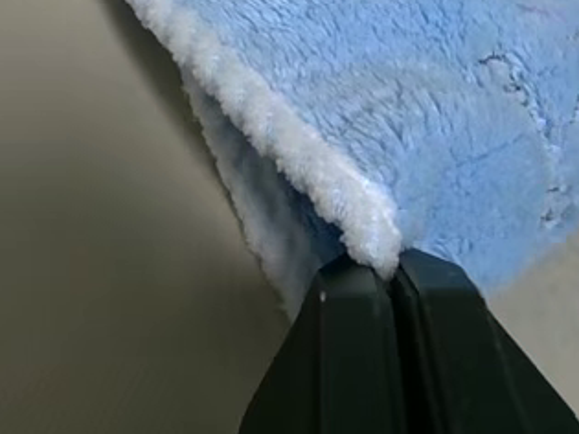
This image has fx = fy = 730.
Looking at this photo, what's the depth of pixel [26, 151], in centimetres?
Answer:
11.7
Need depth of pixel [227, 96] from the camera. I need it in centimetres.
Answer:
11.1
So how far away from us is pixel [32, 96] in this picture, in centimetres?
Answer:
12.1
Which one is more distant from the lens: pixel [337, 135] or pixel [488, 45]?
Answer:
pixel [488, 45]
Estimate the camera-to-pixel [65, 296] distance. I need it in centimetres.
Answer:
10.9
